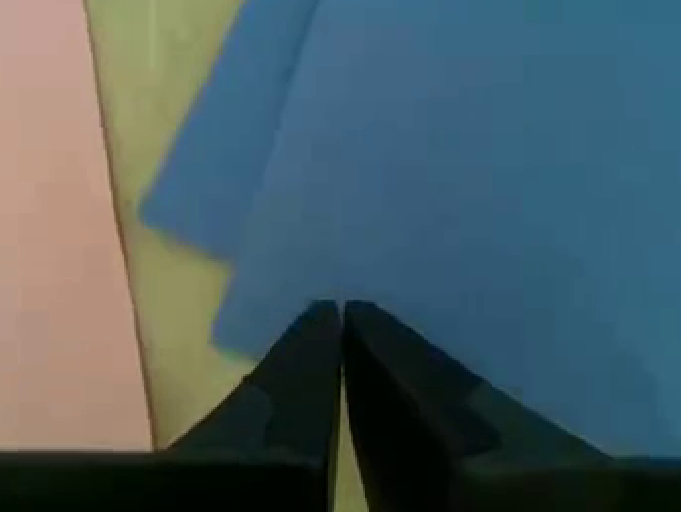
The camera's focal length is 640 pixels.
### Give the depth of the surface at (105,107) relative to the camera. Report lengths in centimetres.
It's about 12.4 centimetres away.

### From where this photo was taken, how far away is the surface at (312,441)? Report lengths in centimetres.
About 6.2 centimetres.

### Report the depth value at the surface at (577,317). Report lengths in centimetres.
Somewhere near 11.5 centimetres.

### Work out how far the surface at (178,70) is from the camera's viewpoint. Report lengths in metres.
0.124 metres.

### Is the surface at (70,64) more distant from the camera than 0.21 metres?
No.

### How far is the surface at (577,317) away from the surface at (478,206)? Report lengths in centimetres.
My estimate is 2.5 centimetres.

